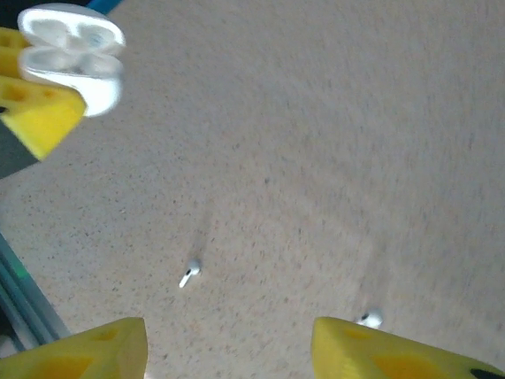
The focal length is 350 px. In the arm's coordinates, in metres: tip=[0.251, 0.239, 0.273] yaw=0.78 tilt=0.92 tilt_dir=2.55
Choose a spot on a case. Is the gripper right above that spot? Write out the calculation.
Case: at (72, 51)
Going straight down, the gripper lands at: (299, 357)
Offset right in the image ≈ -0.083 m
Offset up in the image ≈ 0.137 m
Image right, in the arm's axes = (cos(yaw), sin(yaw)) = (cos(0.78), sin(0.78)) = (0.711, 0.703)
Image up, in the arm's axes = (-sin(yaw), cos(yaw)) = (-0.703, 0.711)
Move = offset right · image right + offset up · image up = -0.083 · (0.711, 0.703) + 0.137 · (-0.703, 0.711) = (-0.155, 0.039) m
Target = tip + move = (0.251, 0.239) + (-0.155, 0.039) = (0.096, 0.278) m
Distance to move = √((-0.155)² + 0.039²) = 0.160 m
Lined up (within 0.02 m)? 0.160 ≥ 0.02, so no
